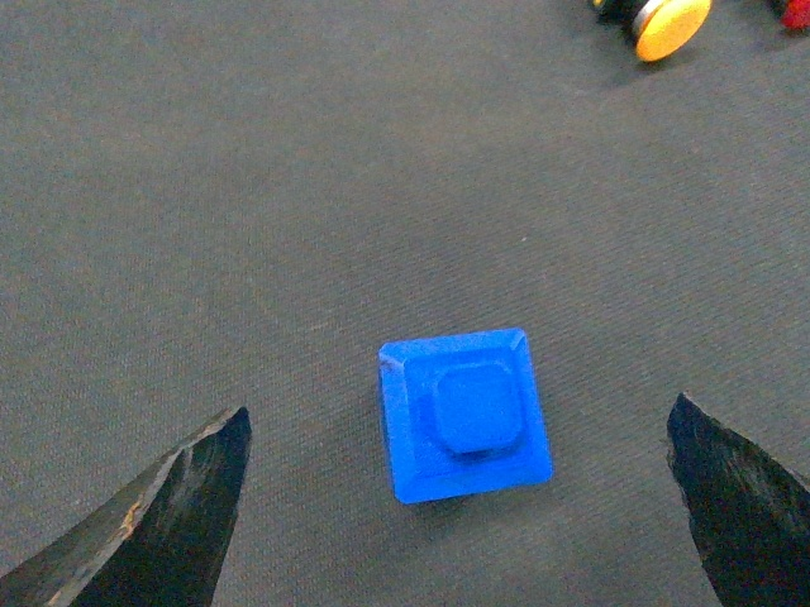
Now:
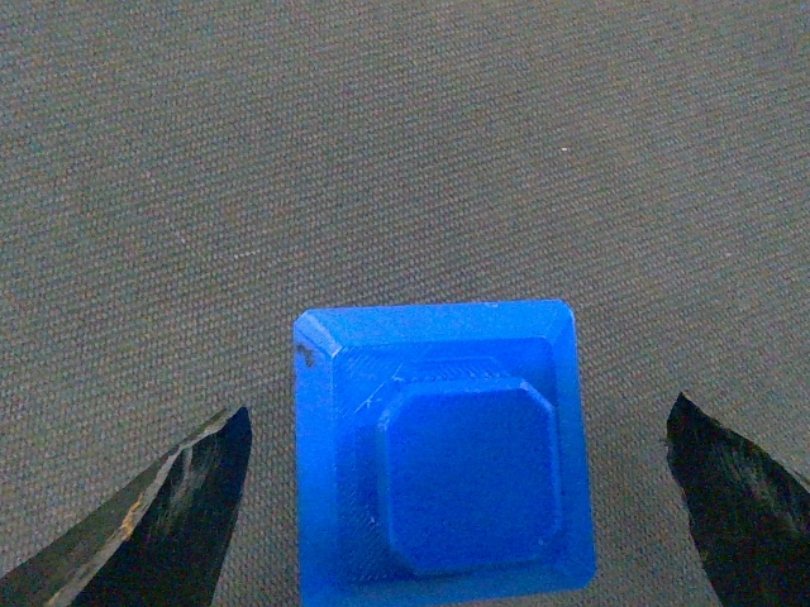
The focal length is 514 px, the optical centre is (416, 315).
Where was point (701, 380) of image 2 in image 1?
[640, 387]
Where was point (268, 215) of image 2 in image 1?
[331, 300]
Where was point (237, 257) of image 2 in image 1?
[312, 329]
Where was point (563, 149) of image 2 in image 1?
[524, 239]
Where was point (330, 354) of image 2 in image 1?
[401, 362]
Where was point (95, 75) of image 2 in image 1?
[211, 219]
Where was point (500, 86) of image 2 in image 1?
[476, 202]
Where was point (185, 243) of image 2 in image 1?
[278, 322]
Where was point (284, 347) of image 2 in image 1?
[353, 383]
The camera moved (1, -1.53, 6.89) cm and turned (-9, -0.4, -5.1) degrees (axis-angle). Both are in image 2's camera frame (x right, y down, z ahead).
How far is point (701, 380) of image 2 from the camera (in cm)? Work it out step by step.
Match in image 1: (640, 387)
Lens distortion: small
Corrected for the turn = (640, 387) rotated by (9, 0.4, 5.1) degrees = (638, 326)
Shift in x = 638 - 701 = -63 px
Pixels from centre = 638 - 416 = 222 px
Depth = (focal length · move right - pixels from centre · move ahead) / shift = (514 · 1 - 222 · 6.89) / (-63) = (514 - 1529.58) / (-63) = -1015.58 / (-63) = 16.1 cm
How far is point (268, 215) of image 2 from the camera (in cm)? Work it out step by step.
Match in image 1: (331, 300)
Lens distortion: small
Corrected for the turn = (331, 300) rotated by (9, 0.4, 5.1) degrees = (339, 211)
Shift in x = 339 - 268 = 71 px
Pixels from centre = 339 - 416 = -77 px
Depth = (focal length · move right - pixels from centre · move ahead) / shift = (514 · 1 - (-77) · 6.89) / 71 = (514 - (-530.53)) / 71 = 1044.53 / 71 = 14.7 cm
